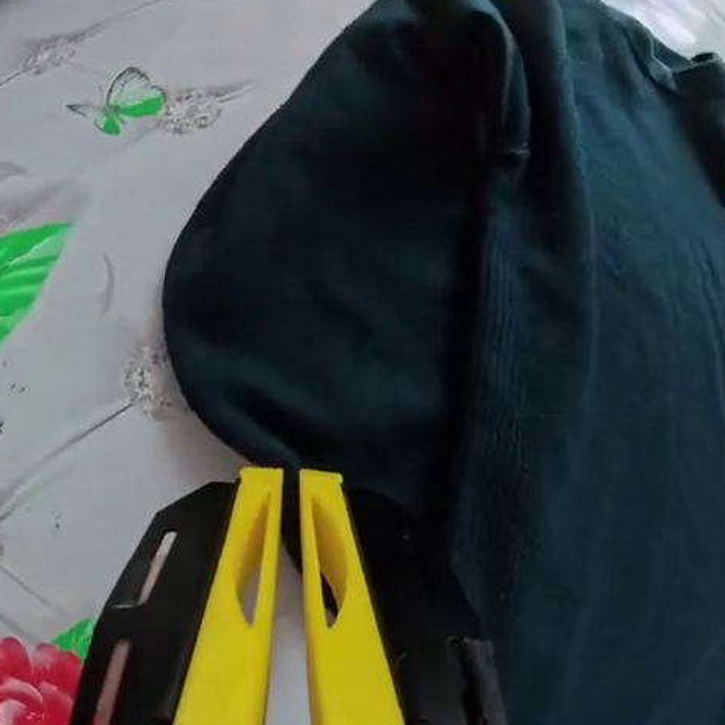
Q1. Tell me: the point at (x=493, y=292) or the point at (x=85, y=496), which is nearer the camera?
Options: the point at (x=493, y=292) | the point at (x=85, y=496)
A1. the point at (x=85, y=496)

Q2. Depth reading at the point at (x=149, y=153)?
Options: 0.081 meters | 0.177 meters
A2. 0.177 meters

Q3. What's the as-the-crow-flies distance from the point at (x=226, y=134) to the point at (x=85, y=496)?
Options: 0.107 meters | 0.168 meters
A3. 0.168 meters

